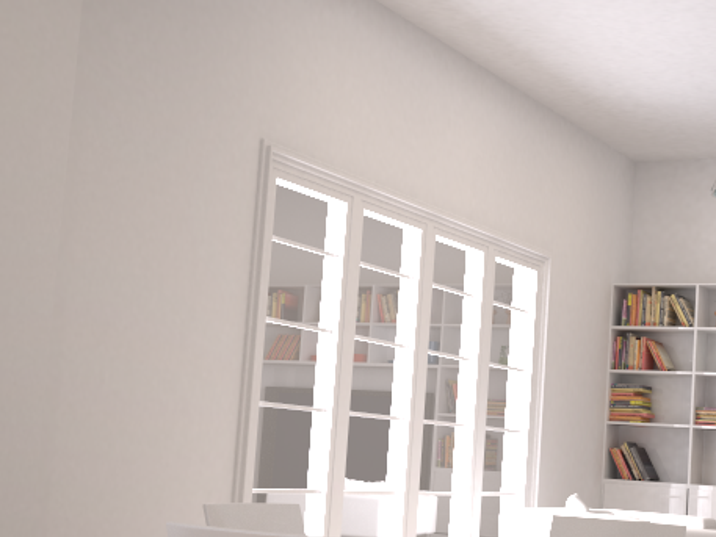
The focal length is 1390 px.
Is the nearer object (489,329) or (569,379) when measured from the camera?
(489,329)

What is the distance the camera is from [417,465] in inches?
308

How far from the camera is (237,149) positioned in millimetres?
6415

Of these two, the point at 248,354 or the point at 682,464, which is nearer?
the point at 248,354

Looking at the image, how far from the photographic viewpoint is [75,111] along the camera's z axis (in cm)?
553

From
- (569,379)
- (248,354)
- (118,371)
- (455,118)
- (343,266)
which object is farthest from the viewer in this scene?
(569,379)

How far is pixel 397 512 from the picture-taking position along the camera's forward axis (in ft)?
25.3

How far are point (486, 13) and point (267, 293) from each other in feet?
6.85

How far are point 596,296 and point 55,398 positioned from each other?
5.53 metres

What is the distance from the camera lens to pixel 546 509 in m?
7.87

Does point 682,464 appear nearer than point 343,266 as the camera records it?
No

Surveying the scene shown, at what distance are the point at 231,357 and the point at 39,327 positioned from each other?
1.40 metres

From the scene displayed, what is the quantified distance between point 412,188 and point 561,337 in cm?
228

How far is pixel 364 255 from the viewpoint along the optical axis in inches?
293

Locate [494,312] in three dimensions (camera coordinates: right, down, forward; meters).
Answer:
(0.87, 0.28, 8.77)

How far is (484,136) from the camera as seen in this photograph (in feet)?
28.1

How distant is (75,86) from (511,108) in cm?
397

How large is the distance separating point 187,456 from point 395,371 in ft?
6.24

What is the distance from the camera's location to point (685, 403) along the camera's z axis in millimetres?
10233

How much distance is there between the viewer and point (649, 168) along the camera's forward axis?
35.3 ft

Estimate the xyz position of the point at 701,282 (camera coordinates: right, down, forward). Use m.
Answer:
(2.61, 0.11, 10.40)

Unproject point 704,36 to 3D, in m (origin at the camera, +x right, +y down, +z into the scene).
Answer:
(1.92, -1.28, 7.60)

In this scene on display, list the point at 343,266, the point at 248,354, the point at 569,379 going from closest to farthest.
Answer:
the point at 248,354
the point at 343,266
the point at 569,379
